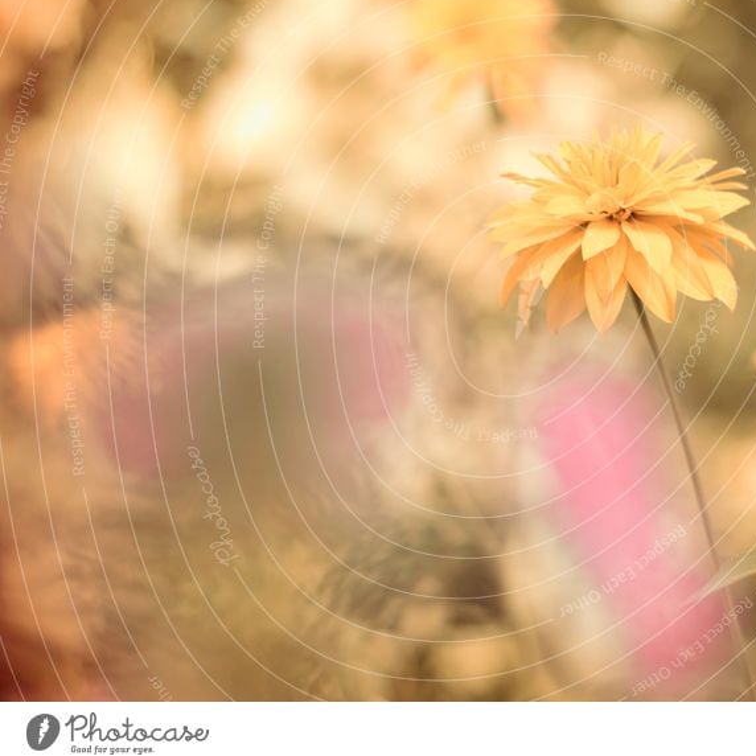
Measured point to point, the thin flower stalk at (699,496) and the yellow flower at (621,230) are 8.7 cm apart.
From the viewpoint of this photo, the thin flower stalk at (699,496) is 42.6 cm away.
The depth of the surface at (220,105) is 42.9 cm.
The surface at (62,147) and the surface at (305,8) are 8.7 cm apart.
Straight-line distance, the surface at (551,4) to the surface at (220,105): 10.7 cm.
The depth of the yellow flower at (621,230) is 40.1 cm.
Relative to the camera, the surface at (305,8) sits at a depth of 42.9 cm.
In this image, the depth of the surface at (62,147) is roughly 43.0 cm.
